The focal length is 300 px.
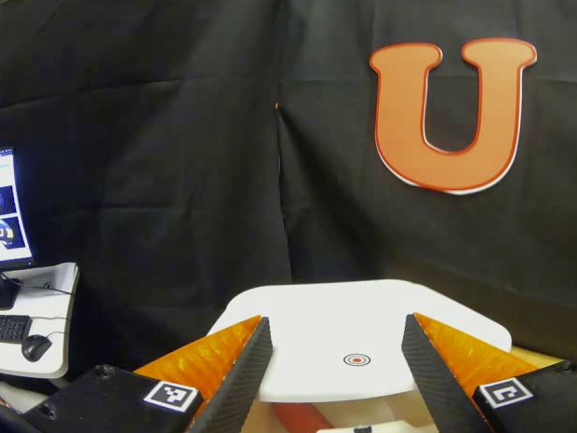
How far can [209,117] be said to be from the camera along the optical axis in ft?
2.212

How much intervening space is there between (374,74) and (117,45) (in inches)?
25.09

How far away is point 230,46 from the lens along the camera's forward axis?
2.032 ft

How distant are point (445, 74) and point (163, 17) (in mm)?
678

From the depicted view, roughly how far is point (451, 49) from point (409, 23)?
0.411ft

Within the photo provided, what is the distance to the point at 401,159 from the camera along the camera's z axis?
0.536 metres

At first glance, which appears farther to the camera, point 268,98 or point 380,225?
point 268,98

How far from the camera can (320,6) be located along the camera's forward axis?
1.854 ft

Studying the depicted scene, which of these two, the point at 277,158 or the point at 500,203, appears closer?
the point at 500,203

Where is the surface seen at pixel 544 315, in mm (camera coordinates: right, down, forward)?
(430, 211, 347)

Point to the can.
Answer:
[304,419]

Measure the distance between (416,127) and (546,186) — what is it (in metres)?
0.269

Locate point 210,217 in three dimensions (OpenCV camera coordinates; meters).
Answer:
(-0.204, 0.005, 0.760)

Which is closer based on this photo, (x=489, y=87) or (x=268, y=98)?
(x=489, y=87)

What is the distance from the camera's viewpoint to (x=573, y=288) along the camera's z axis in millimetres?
296

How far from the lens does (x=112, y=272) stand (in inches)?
28.67

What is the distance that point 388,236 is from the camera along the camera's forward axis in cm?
60.3

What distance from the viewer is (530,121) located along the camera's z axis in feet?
1.038
